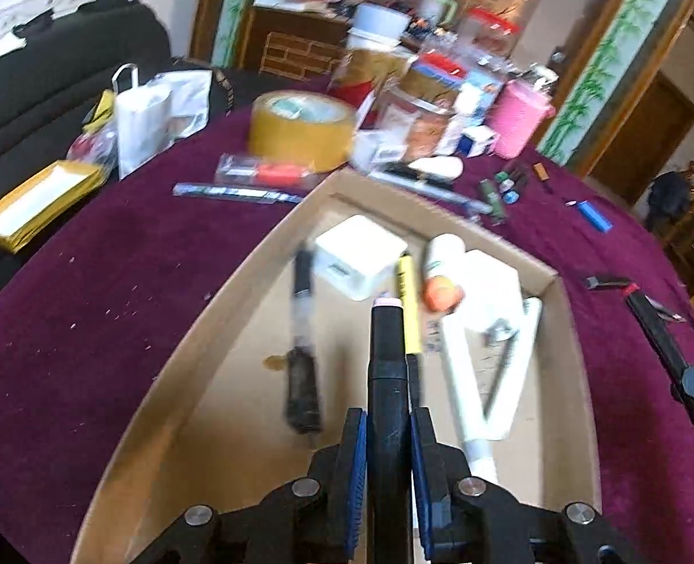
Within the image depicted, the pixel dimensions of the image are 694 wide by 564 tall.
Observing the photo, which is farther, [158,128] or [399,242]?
[158,128]

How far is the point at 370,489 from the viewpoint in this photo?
0.096 metres

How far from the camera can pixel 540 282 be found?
26.9 centimetres

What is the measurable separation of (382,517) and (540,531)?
0.160ft

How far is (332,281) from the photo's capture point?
23.1cm

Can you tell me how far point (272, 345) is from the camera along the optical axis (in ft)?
0.618

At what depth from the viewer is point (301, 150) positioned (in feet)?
1.044

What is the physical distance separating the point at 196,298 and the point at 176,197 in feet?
0.364

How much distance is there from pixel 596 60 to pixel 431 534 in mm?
1632

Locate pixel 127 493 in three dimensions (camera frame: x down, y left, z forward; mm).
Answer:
(77, 90, 100)

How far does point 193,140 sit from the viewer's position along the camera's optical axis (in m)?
0.332

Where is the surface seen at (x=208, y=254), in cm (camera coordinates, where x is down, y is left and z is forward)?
(-2.1, 9.5, 22.9)

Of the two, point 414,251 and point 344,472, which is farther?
point 414,251

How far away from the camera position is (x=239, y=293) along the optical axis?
176mm

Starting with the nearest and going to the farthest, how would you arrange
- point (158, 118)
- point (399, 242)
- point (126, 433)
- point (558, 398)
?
point (126, 433) < point (558, 398) < point (399, 242) < point (158, 118)

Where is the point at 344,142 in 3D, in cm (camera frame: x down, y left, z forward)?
(-14.2, 0.5, 34.1)

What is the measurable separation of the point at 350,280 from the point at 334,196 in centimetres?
9.4

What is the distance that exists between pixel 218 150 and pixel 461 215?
26.0cm

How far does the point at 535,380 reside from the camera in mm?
221

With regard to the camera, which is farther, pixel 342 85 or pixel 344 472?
pixel 342 85

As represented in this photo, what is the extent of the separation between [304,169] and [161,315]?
0.196m

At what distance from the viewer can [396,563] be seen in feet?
0.255

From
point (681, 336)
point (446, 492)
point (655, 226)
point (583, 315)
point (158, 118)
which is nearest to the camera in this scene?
point (446, 492)
